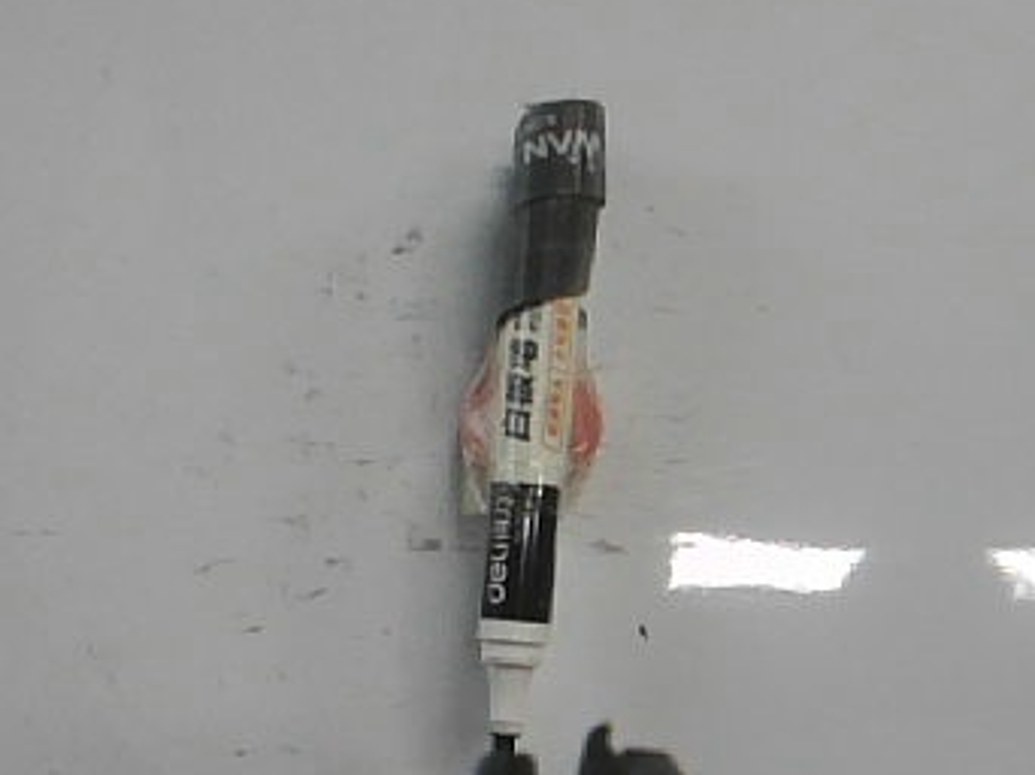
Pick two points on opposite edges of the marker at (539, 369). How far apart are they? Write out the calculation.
Actual size ~ 12.2 cm
Opposite edges: (531, 680), (546, 105)
Apparent size = sqrt((546 - 531)**2 + (680 - 105)**2) = 575 px
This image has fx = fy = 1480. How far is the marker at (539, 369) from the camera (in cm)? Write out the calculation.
Distance = focal length * actual size / apparent size = 1480 * 12.2 / 575 = 31.4 cm
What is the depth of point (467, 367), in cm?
33.3
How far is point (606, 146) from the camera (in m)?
0.340
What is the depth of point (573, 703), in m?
0.328
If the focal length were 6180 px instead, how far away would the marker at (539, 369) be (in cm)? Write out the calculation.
Distance = focal length * actual size / apparent size = 6180 * 12.2 / 575 = 131.1 cm
